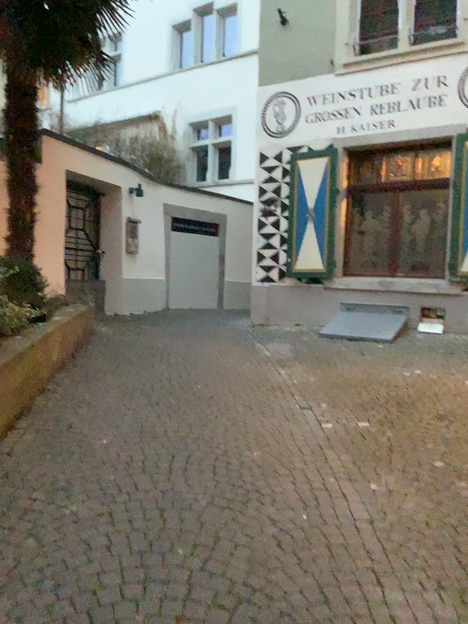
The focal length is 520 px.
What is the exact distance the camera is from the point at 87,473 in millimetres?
2707

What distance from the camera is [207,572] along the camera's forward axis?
1.97 metres

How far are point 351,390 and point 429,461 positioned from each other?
1547 mm

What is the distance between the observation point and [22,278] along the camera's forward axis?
15.0 ft

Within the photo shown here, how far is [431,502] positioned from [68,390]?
9.13 feet

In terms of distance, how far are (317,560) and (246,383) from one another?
2731 millimetres

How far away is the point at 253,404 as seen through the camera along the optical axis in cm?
416

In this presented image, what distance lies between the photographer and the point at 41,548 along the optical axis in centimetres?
203

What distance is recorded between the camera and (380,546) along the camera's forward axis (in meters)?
2.26

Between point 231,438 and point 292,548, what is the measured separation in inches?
47.6

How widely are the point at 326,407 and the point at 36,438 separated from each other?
7.32 feet

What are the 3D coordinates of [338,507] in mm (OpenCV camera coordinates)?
(530, 1011, 2588)

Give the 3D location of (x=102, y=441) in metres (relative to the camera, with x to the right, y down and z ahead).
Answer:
(-0.80, 0.83, 3.15)

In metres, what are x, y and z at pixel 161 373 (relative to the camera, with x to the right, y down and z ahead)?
(-0.69, 0.65, 4.94)

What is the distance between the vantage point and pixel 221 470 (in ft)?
9.44

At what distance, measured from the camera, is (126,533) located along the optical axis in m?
2.17

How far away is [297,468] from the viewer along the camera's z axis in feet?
9.87
